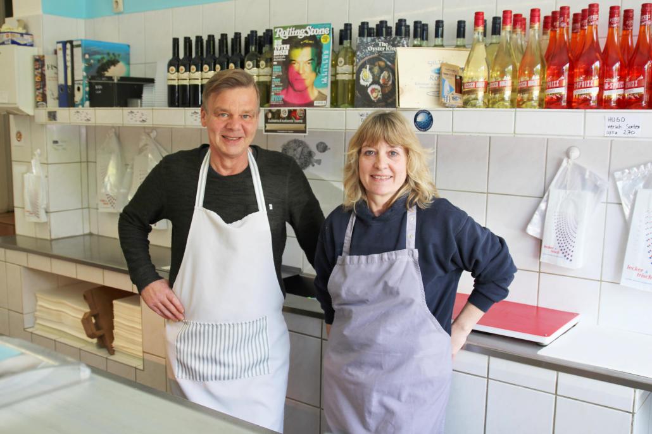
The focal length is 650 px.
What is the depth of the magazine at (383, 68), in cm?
213.9
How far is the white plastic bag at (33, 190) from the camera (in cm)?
335.0
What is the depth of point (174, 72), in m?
2.699
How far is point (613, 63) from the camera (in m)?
1.769
